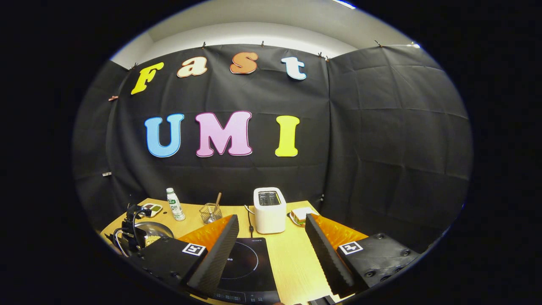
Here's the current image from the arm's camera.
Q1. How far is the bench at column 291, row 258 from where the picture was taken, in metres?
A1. About 0.330 metres from the camera.

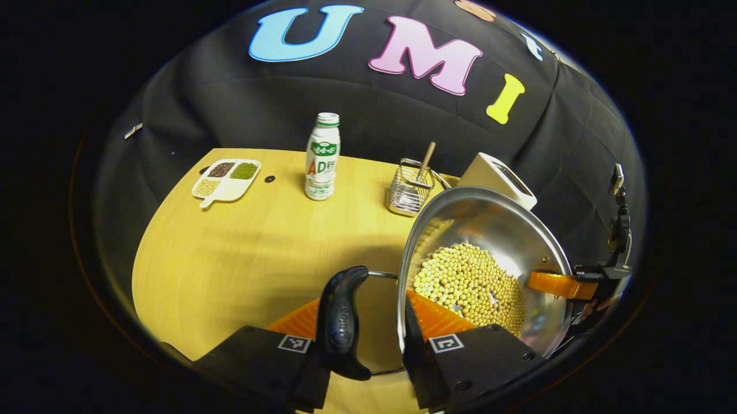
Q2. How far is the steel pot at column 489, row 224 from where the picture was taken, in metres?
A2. About 0.219 metres from the camera.

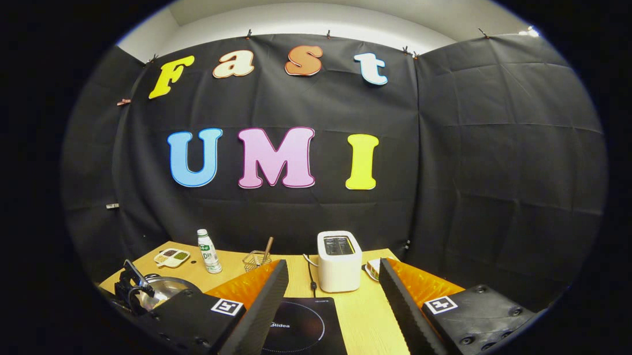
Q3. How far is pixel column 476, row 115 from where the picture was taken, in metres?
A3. About 0.610 metres from the camera.

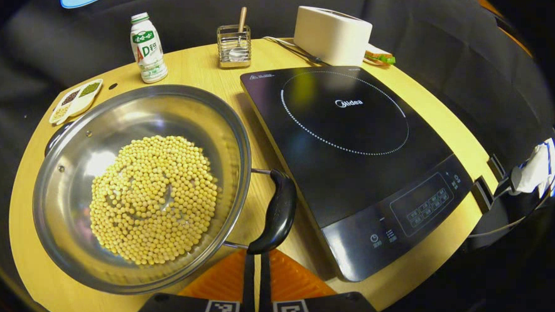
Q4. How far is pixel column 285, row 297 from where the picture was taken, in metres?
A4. About 0.072 metres from the camera.

